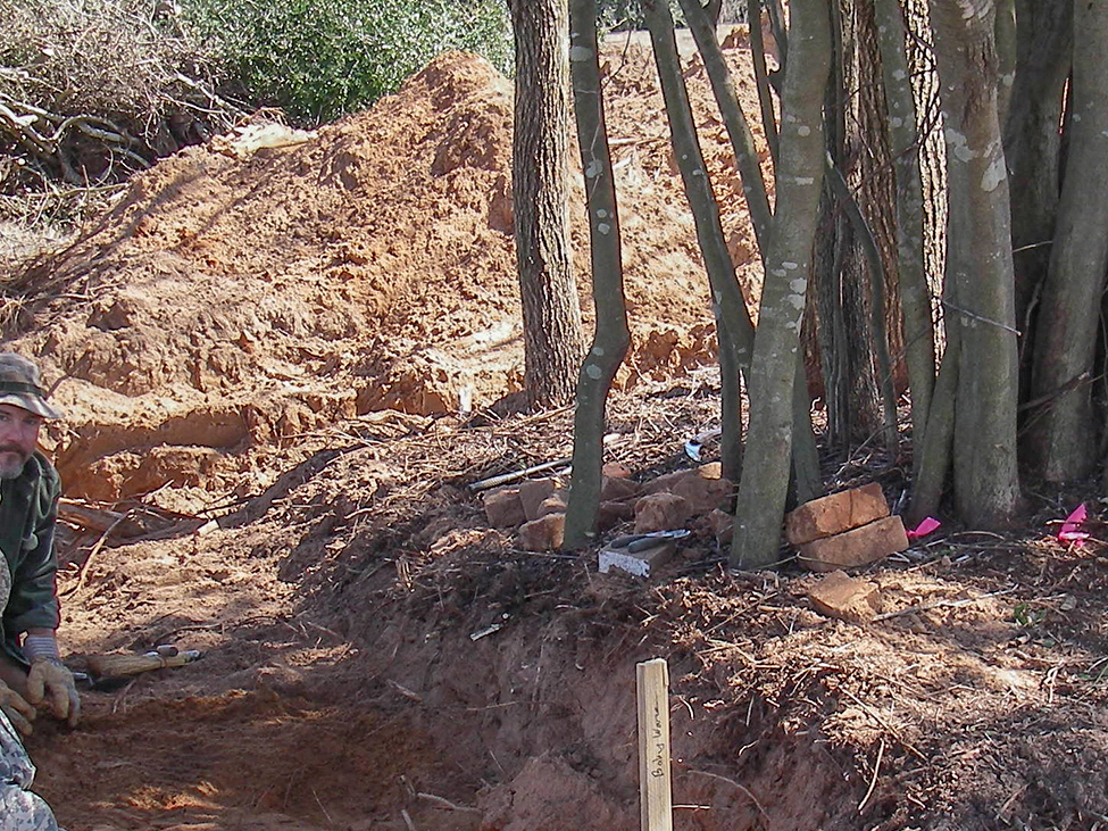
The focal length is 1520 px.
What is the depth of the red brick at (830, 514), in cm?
486.7
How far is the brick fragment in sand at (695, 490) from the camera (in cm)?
555.1
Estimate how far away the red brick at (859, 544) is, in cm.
483.2
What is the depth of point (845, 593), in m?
4.582
